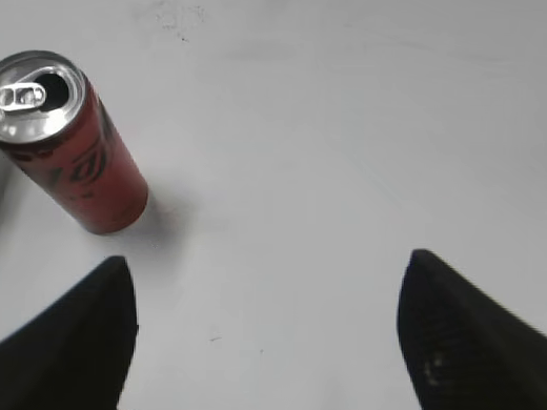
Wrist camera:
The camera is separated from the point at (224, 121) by 41.8 cm.
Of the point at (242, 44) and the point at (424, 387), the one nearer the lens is the point at (424, 387).
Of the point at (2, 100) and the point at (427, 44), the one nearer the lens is the point at (2, 100).
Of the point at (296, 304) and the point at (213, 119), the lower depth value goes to the point at (296, 304).
